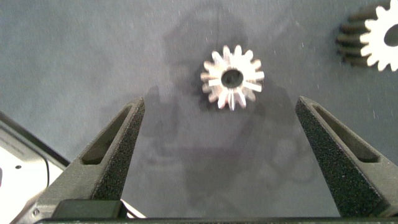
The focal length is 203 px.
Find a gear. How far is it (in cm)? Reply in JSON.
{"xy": [232, 77], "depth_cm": 13.8}
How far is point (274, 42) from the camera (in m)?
0.15
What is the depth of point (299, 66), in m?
0.15
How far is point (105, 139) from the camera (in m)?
0.09
